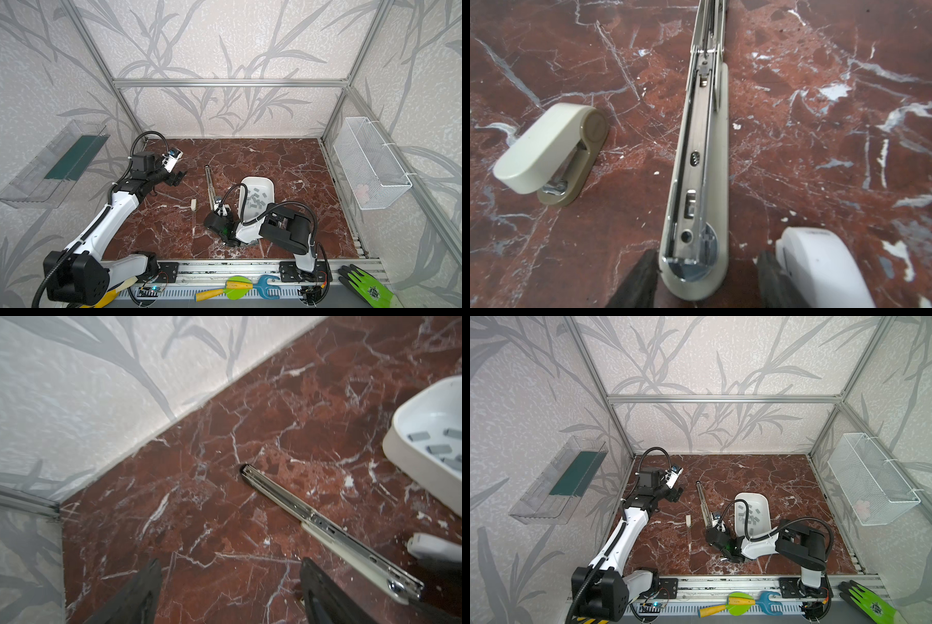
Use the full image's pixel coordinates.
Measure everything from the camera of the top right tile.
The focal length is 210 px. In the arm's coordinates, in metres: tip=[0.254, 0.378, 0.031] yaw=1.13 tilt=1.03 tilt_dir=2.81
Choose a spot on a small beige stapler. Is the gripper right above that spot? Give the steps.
Small beige stapler: at (551, 152)
Going straight down, the gripper lands at: (702, 259)
Offset right in the picture ≈ -0.086 m
Offset up in the picture ≈ 0.053 m
Picture right, in the arm's axes = (cos(yaw), sin(yaw)) = (cos(1.13), sin(1.13)) = (0.427, 0.904)
Picture up, in the arm's axes = (-sin(yaw), cos(yaw)) = (-0.904, 0.427)
Move = offset right · picture right + offset up · picture up = -0.086 · (0.427, 0.904) + 0.053 · (-0.904, 0.427) = (-0.085, -0.055) m
Goal = tip + move = (0.254, 0.378) + (-0.085, -0.055) = (0.169, 0.323) m
Distance to move = √((-0.085)² + (-0.055)²) = 0.101 m
Lined up (within 0.02 m)? 0.101 ≥ 0.02, so no
